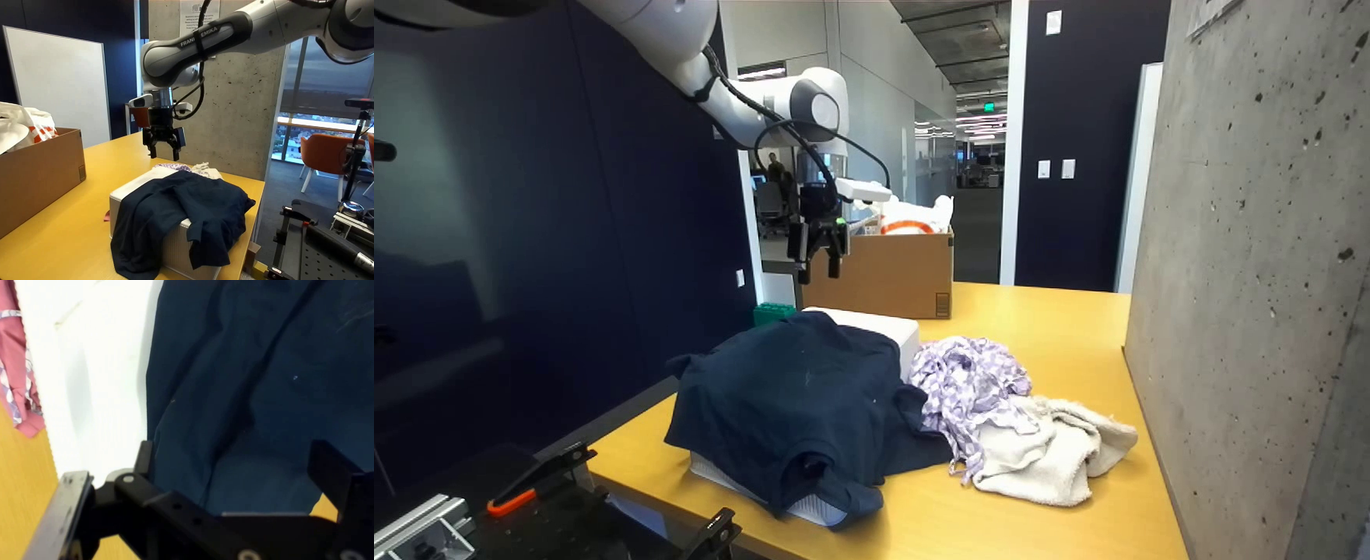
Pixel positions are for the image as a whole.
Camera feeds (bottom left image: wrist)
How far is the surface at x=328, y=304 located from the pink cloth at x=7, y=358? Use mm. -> 321 millimetres
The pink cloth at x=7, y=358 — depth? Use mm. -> 308 millimetres
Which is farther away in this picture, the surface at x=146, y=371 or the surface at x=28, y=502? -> The surface at x=28, y=502
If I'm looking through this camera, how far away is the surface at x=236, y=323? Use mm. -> 229 millimetres
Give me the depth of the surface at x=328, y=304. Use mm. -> 240 millimetres
